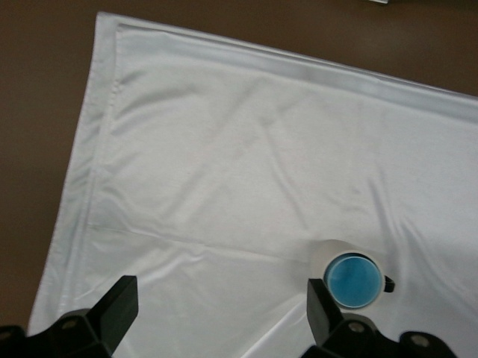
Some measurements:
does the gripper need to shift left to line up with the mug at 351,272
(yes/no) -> no
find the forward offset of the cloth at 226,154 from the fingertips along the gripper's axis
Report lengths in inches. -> 13.7
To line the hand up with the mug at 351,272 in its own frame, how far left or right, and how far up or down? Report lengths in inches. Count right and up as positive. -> (6.7, -3.6)
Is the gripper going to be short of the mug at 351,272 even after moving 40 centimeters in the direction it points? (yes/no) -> no
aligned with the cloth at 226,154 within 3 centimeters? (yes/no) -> no
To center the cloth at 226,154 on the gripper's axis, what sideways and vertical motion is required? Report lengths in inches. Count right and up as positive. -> (-0.6, 3.1)
